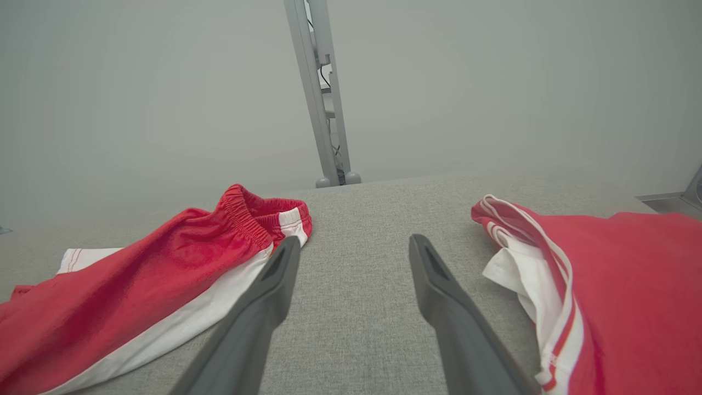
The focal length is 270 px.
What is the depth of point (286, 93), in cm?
56.4
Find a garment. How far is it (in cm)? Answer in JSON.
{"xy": [91, 322], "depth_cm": 17.6}
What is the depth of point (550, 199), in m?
0.28
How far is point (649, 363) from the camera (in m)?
0.13
